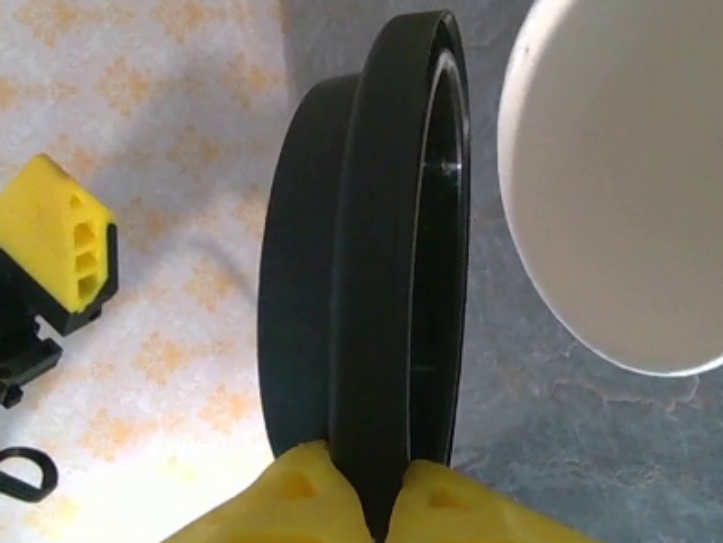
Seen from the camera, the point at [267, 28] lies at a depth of 760 millimeters.
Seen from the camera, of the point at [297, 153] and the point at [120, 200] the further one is the point at [120, 200].
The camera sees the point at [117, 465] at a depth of 766 millimeters.
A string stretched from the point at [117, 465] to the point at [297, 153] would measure 738 millimeters.
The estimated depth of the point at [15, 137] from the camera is 686 millimeters.
